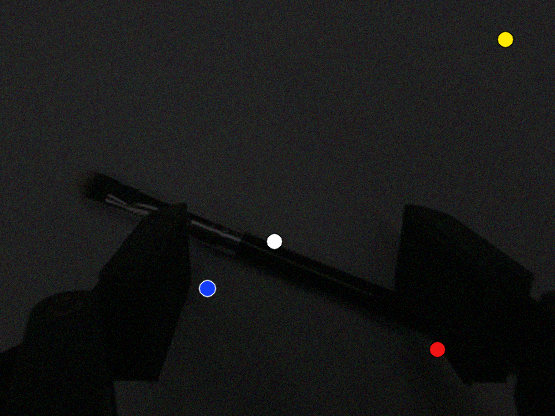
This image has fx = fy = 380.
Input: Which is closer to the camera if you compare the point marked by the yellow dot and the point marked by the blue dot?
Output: the point marked by the blue dot
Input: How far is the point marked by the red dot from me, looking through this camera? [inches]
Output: around 4.0 inches
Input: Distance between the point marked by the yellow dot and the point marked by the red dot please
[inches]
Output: around 4.4 inches
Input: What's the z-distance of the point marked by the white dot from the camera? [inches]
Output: around 4.3 inches
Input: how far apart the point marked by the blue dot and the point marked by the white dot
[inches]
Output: around 0.9 inches
